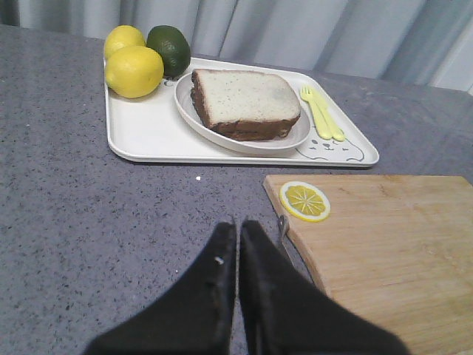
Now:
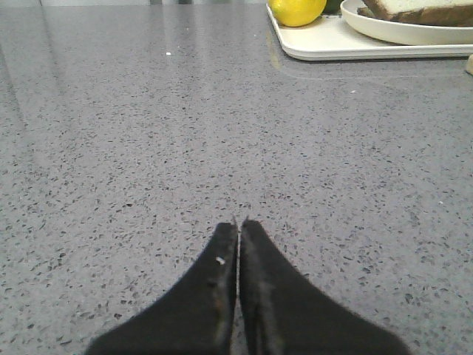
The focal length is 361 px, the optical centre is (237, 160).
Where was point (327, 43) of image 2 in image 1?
[157, 131]
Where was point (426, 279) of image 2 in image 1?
out of view
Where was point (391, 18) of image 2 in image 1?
[212, 127]
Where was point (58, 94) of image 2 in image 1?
out of view
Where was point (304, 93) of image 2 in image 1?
[118, 217]
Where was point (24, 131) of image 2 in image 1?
out of view
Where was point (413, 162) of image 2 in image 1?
hidden
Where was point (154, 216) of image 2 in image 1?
out of view
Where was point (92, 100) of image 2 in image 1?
out of view
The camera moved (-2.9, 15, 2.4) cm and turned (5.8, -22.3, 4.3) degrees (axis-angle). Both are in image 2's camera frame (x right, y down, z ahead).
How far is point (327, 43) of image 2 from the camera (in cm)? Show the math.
In image 1: (157, 131)
Lens distortion: small
With the camera's turn undone = (157, 131) rotated by (-5.8, 22.3, -4.3) degrees = (299, 169)
Parallax in y = 169 − 43 = 126 px
Pixels from centre = 169 − 160 = 9 px
Depth = (focal length × move down − pixels from centre × move ahead) ÷ parallax = (361 × 15 − 9 × 2.4) ÷ 126 = (5415 − 21.6) ÷ 126 = 5393.4 ÷ 126 = 42.8 cm
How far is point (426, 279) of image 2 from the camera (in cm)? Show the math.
In image 1: out of view, so can't triangulate
Estimated depth ≈ 15.6 cm
